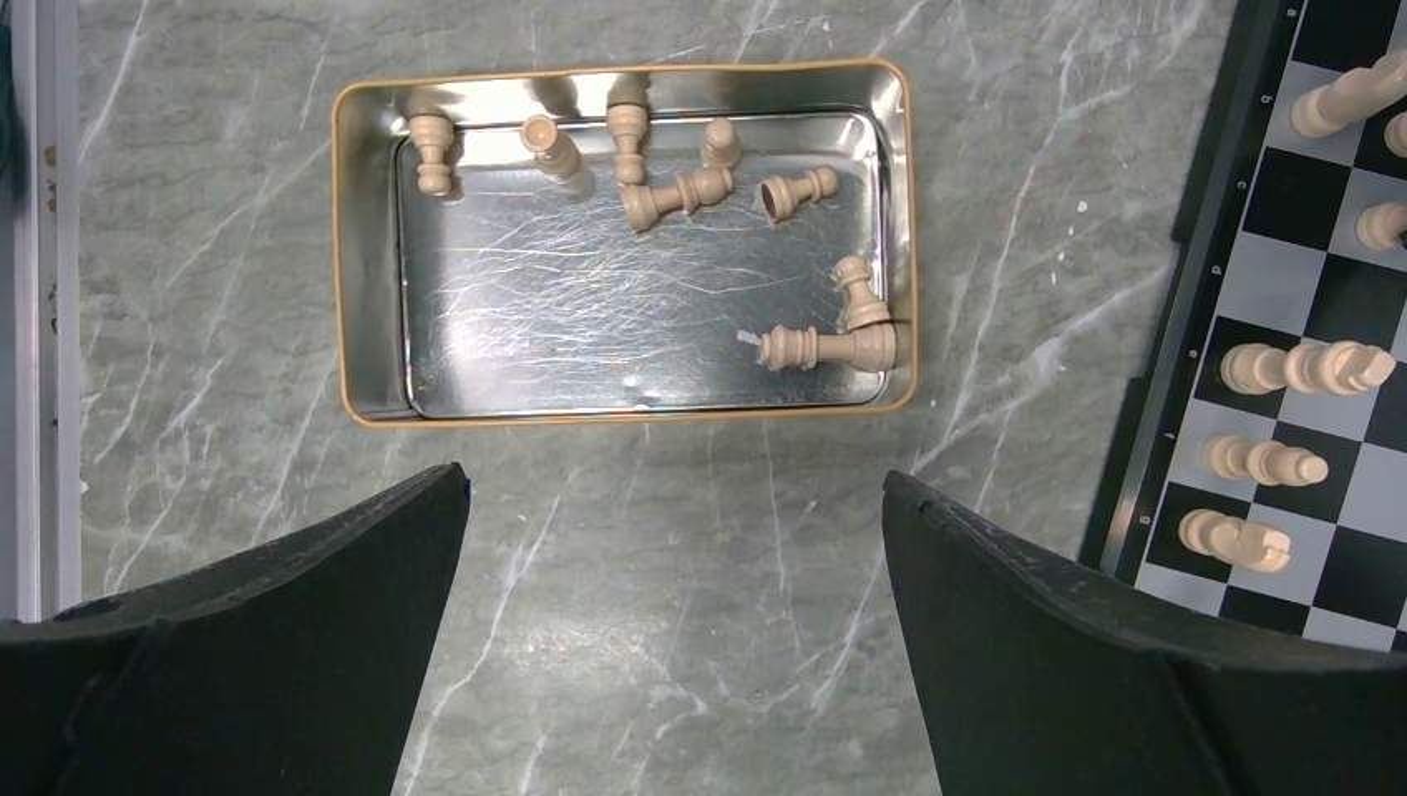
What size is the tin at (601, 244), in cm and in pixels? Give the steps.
Real span ~ 19.5 cm
Endpoints: (333, 254), (920, 233)
Span in pixels = sqrt((920 - 333)**2 + (254 - 233)**2) = 587 px
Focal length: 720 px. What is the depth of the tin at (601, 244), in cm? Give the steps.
Distance from the camera = focal length * real span / span in pixels = 720 * 19.5 / 587 = 23.9 cm
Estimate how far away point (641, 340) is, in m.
0.28
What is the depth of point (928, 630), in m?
0.12
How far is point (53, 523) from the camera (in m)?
0.31
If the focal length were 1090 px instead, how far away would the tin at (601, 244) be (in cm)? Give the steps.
Distance from the camera = focal length * real span / span in pixels = 1090 * 19.5 / 587 = 36.2 cm
